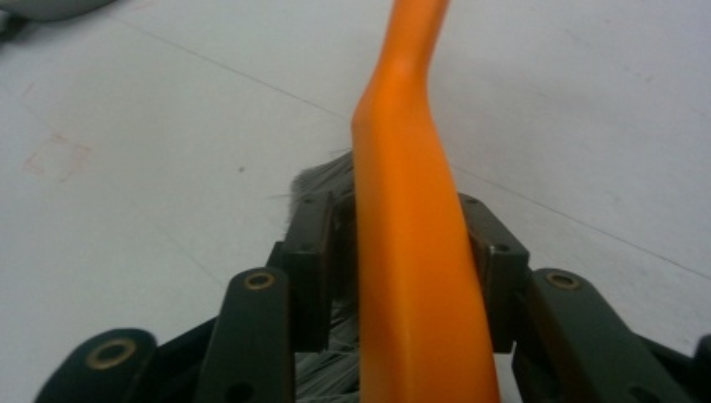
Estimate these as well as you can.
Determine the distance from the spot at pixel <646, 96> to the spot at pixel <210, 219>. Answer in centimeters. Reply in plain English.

distance from the spot at pixel <646, 96> to the spot at pixel <210, 219> is roughly 18.9 centimeters

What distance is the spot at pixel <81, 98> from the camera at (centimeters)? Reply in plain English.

Measured from the camera, the spot at pixel <81, 98> is 24.3 centimeters away.

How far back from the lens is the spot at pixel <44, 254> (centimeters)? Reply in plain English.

The spot at pixel <44, 254> sits 18.3 centimeters from the camera.

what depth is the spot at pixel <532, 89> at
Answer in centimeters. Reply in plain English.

The spot at pixel <532, 89> lies at roughly 15.7 centimeters from the camera.

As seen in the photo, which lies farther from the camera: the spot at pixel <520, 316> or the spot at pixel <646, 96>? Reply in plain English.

Looking at the spot at pixel <520, 316> and the spot at pixel <646, 96>, the one further back is the spot at pixel <646, 96>.

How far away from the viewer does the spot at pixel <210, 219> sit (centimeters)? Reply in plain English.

The z-distance from the camera to the spot at pixel <210, 219> is 16.7 centimeters.

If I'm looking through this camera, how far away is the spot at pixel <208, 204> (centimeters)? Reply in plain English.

The spot at pixel <208, 204> appears at a camera distance of 17.2 centimeters.

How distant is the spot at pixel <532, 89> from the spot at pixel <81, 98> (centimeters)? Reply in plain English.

The vector from the spot at pixel <81, 98> to the spot at pixel <532, 89> has a length of 27.5 centimeters.

